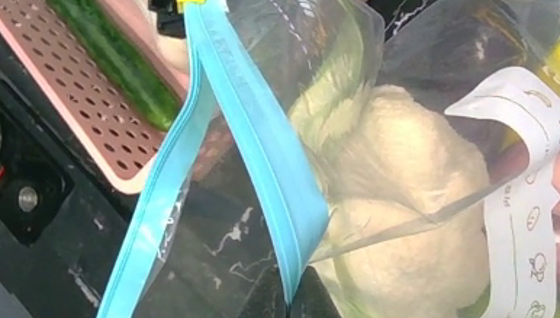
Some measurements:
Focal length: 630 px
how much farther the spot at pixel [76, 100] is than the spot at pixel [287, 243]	28.9 centimetres
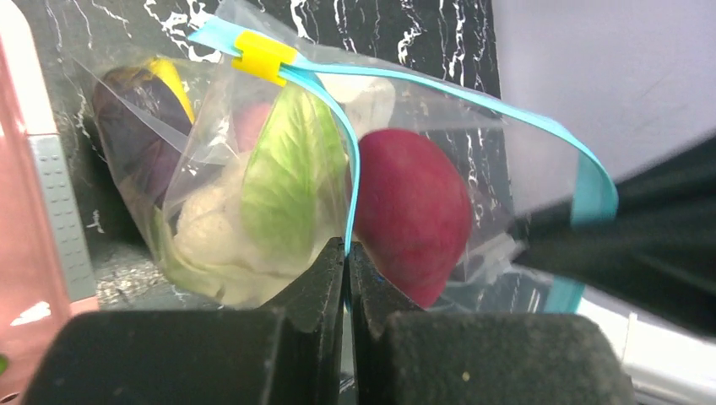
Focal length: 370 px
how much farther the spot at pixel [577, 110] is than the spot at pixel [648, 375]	25.2 centimetres
